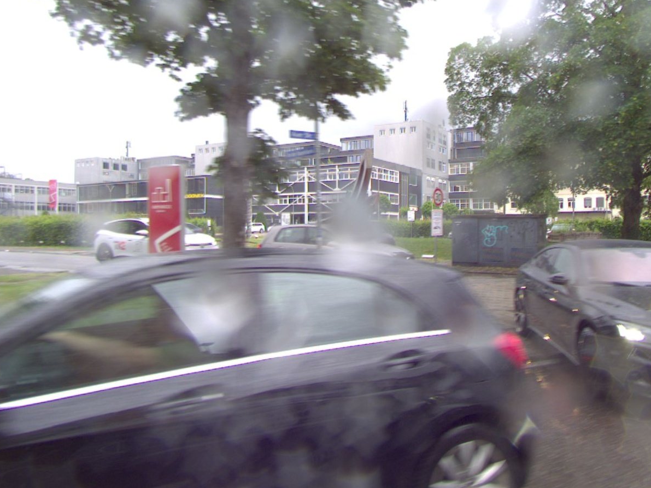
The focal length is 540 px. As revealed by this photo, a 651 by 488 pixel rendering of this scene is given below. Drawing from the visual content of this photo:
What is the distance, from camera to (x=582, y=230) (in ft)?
110

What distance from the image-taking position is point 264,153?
7293 millimetres

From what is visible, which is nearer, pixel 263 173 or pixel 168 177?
pixel 263 173

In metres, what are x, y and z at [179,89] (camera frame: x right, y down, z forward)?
(-2.06, -2.09, 7.59)

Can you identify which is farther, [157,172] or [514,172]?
[514,172]

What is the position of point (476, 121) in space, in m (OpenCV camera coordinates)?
(6.96, -5.43, 24.35)

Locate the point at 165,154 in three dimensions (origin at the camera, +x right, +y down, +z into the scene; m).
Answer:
(-3.47, -1.87, 11.78)

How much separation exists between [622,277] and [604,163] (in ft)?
38.2

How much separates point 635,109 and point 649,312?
12649 mm

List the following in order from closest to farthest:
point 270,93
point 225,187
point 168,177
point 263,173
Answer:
point 225,187 → point 263,173 → point 270,93 → point 168,177

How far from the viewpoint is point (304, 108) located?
7.96 m

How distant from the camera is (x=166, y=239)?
12.0m

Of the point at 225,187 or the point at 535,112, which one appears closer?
the point at 225,187

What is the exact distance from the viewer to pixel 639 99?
48.3ft

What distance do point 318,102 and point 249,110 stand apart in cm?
164

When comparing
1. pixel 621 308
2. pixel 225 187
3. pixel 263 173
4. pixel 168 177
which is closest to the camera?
pixel 621 308

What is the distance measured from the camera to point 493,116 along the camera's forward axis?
71.9 ft

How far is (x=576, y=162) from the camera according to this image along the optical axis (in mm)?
16490

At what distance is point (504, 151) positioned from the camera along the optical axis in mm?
18241

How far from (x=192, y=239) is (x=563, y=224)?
23188 millimetres

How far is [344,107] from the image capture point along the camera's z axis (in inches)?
304

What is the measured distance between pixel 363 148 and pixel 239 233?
23.2 m

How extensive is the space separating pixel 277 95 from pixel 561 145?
48.2ft
